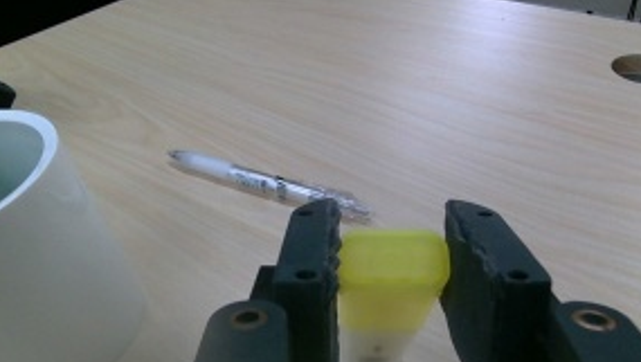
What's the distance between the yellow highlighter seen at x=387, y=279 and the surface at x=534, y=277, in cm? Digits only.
2.9
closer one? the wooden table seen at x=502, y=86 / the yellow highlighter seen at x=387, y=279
yellow highlighter
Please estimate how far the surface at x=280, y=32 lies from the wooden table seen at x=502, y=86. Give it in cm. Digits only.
22.7
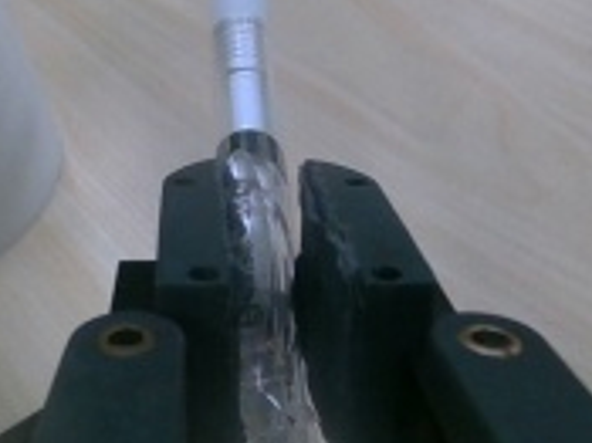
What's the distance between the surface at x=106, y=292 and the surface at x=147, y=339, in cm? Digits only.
12.4
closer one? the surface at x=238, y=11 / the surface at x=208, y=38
surface at x=238, y=11
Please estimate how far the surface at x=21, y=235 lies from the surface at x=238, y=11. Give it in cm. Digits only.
9.6
